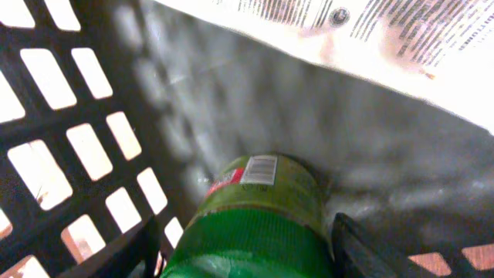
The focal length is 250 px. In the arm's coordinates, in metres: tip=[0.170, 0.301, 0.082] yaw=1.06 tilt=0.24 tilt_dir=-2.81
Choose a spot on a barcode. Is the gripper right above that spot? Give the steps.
Barcode: pixel (259, 173)
Where the gripper would land: (245, 228)
Gap right in the picture ≈ 0.002 m
Gap up in the picture ≈ 0.013 m
Picture right, in the arm's axes = (cos(yaw), sin(yaw)) = (cos(1.06), sin(1.06)) = (0.489, 0.872)
Picture up, in the arm's axes = (-sin(yaw), cos(yaw)) = (-0.872, 0.489)
Move = gap right · picture right + gap up · picture up = 0.002 · (0.489, 0.872) + 0.013 · (-0.872, 0.489) = (-0.010, 0.008) m
Goal = tip + move = (0.170, 0.301) + (-0.010, 0.008) = (0.160, 0.309) m
Length of the move = √((-0.010)² + 0.008²) = 0.013 m
Lined up (within 0.02 m)? 0.013 < 0.02, so yes
